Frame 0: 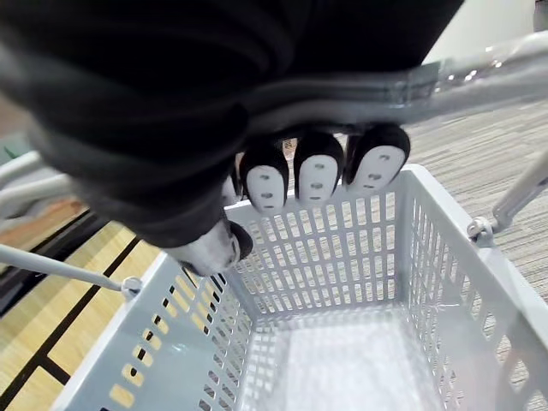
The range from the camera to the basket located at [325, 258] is 306 millimeters.
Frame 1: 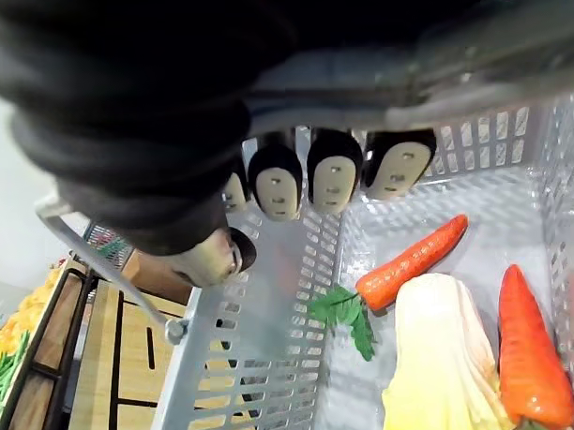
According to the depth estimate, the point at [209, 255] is 87 millimeters from the camera.
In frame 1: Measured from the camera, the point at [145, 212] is 63 millimeters away.
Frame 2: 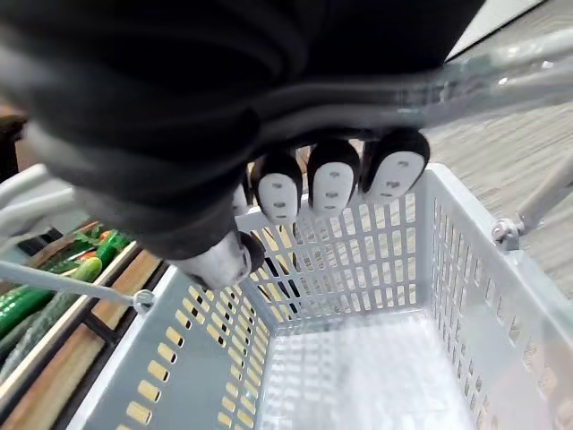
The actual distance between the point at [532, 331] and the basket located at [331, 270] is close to 211 millimeters.
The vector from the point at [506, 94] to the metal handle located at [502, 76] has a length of 5 millimeters.
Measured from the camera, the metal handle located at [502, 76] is 57 millimeters away.
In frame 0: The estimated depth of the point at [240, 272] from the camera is 328 millimeters.
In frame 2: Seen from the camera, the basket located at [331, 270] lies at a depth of 315 millimeters.
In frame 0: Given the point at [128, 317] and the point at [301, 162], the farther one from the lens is the point at [128, 317].
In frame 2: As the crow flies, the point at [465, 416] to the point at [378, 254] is 158 millimeters.
